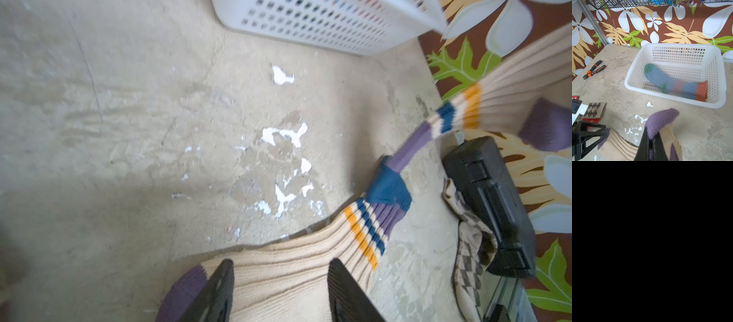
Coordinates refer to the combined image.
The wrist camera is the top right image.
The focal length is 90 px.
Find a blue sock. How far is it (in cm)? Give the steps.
Location: (671, 83)
Edge pixels: (644, 74), (706, 93)
Apparent size = √((706 - 644)² + (93 - 74)²) = 65 px
True size ≈ 28.3 cm
Depth = focal length × true size / apparent size = 90 × 28.3 / 65 = 39.2 cm
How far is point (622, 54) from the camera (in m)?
0.652
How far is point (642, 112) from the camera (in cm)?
39.6
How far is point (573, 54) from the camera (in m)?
0.621
